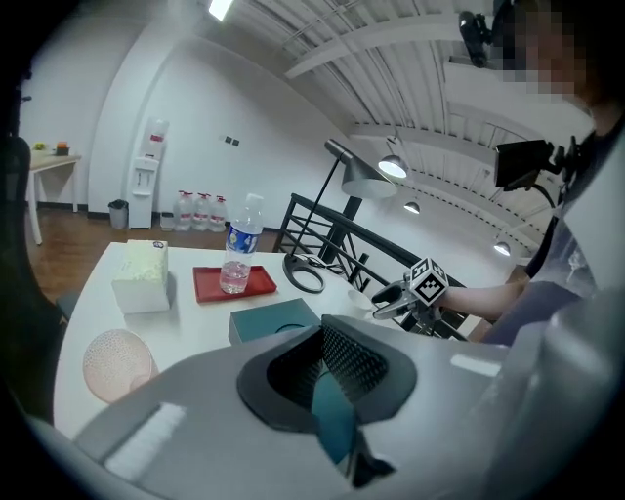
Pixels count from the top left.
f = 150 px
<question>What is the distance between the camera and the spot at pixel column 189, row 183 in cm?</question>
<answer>163cm</answer>
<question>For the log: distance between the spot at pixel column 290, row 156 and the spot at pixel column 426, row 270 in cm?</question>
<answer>275cm</answer>
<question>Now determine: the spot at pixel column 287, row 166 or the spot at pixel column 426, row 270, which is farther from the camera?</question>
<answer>the spot at pixel column 287, row 166</answer>
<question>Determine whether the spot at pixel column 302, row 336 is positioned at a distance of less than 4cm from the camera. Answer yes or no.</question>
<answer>no</answer>
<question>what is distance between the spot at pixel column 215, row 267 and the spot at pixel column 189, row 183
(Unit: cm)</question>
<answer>223cm</answer>
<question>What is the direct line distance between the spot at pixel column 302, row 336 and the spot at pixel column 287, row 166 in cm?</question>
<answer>283cm</answer>
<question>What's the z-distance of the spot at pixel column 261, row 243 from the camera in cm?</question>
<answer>242cm</answer>
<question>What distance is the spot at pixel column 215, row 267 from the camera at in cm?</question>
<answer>34cm</answer>
